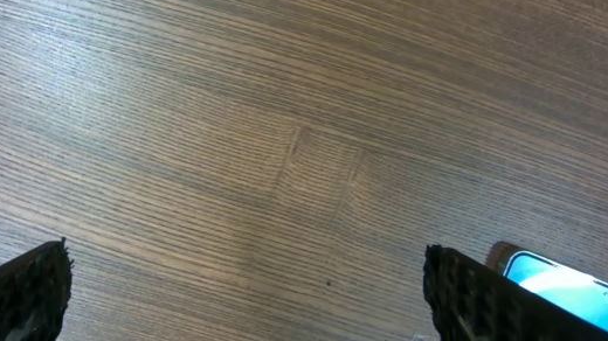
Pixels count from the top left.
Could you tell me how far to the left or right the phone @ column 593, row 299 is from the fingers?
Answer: right: 19.0 cm
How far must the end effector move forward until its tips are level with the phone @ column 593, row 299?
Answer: around 7.7 cm
